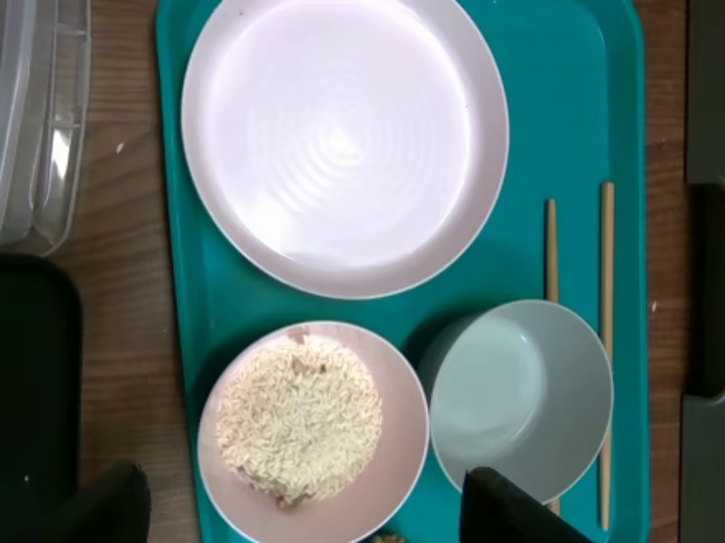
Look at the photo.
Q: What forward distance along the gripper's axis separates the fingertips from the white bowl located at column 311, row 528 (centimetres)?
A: about 13.4 centimeters
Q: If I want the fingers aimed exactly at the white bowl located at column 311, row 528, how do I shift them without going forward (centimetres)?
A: 0.3 centimeters right / 16.6 centimeters down
